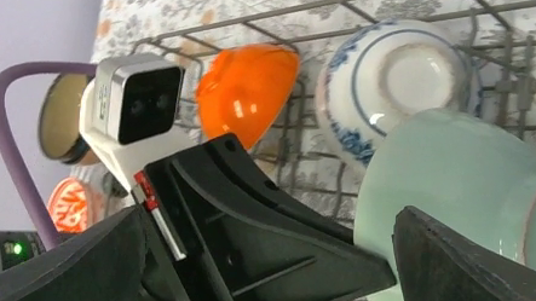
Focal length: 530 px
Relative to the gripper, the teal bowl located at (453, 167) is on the right.
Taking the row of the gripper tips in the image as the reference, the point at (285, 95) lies above it.
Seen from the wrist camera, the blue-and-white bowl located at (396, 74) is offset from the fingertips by 0.079 metres right.
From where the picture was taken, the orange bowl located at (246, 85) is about 0.441 metres away.
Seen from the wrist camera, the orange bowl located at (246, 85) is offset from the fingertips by 0.021 metres left.
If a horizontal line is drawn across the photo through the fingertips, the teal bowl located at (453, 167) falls above it.
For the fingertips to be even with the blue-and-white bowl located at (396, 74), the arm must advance 0.165 metres.
